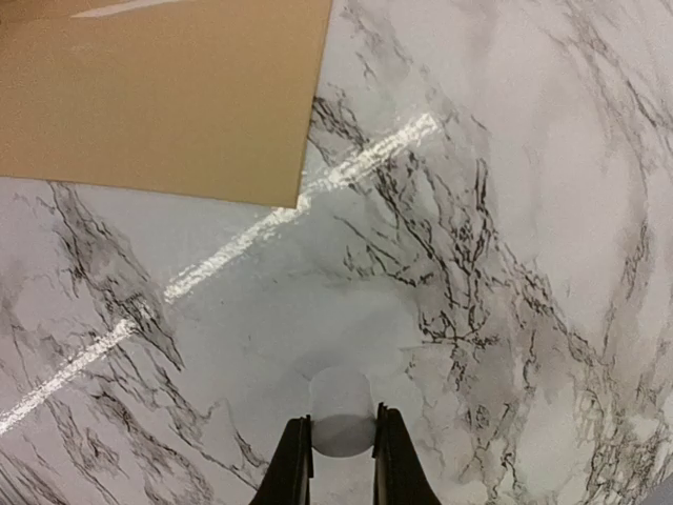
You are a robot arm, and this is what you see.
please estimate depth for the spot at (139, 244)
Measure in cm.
The spot at (139, 244) sits about 14.1 cm away.
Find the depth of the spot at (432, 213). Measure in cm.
About 13.9 cm.
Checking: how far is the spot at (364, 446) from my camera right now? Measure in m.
0.088 m.
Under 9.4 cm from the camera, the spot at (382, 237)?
no
